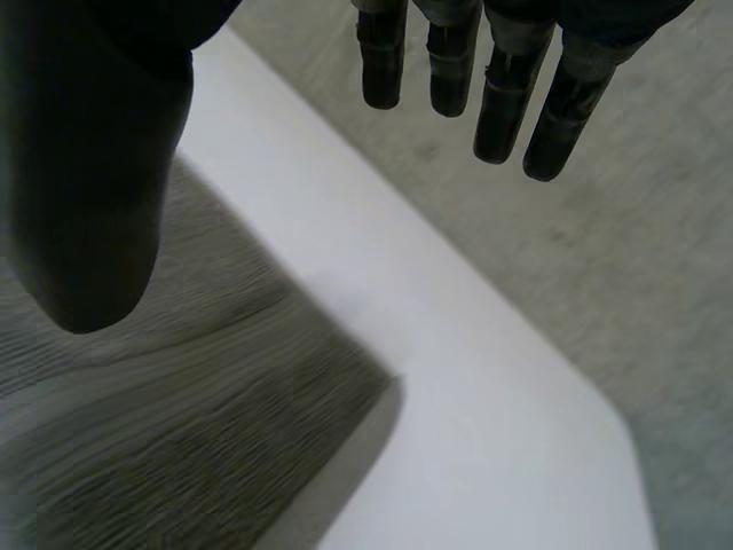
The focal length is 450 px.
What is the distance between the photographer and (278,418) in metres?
0.265

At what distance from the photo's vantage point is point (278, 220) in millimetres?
430

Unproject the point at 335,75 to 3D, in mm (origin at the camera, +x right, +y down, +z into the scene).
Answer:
(-39, -281, 644)

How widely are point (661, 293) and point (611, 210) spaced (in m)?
0.119

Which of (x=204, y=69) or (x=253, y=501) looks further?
(x=204, y=69)

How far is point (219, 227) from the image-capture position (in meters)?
0.366

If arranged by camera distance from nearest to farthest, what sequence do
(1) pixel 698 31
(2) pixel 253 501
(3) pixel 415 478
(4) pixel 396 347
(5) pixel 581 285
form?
(2) pixel 253 501
(3) pixel 415 478
(4) pixel 396 347
(1) pixel 698 31
(5) pixel 581 285

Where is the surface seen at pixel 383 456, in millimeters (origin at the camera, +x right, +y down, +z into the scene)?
(13, 118, 288)

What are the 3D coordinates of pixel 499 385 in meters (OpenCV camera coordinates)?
(0.139, 0.116, 0.455)

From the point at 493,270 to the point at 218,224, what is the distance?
1.287 ft

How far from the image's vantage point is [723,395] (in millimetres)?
545

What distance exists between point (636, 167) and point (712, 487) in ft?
1.386

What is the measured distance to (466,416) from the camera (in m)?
0.378

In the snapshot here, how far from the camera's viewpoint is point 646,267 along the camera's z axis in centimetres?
54.5

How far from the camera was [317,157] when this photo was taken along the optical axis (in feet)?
1.865

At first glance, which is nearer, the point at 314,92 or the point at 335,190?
the point at 335,190

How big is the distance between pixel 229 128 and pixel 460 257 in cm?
34.1

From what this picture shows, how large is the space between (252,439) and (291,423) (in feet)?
0.099

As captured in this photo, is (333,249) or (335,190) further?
(335,190)

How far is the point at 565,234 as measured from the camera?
0.573 metres

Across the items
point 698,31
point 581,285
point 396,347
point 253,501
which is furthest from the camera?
point 581,285

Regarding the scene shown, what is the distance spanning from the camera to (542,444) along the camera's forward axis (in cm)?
41.6

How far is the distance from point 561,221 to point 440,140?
19.0 centimetres
